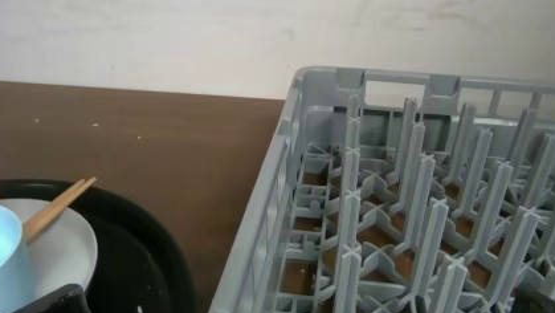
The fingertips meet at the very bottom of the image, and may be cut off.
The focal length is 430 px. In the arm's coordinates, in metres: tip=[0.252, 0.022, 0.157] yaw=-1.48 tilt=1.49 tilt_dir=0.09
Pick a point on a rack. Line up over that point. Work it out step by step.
Rack: pixel (429, 219)
Spot straight below the gripper: below the picture
Error right in the picture ≈ 0.085 m
Error up in the picture ≈ 0.146 m
Picture right, in the arm's axes = (cos(yaw), sin(yaw)) = (cos(-1.48), sin(-1.48)) = (0.091, -0.996)
Picture up, in the arm's axes = (-sin(yaw), cos(yaw)) = (0.996, 0.091)
Move = error right × picture right + error up × picture up = 0.085 × (0.091, -0.996) + 0.146 × (0.996, 0.091) = (0.153, -0.071) m
Goal = tip + move = (0.252, 0.022) + (0.153, -0.071) = (0.405, -0.049) m
Distance to move = √(0.153² + (-0.071)²) = 0.169 m
Lined up before the move (within 0.02 m)? 0.169 ≥ 0.02, so no
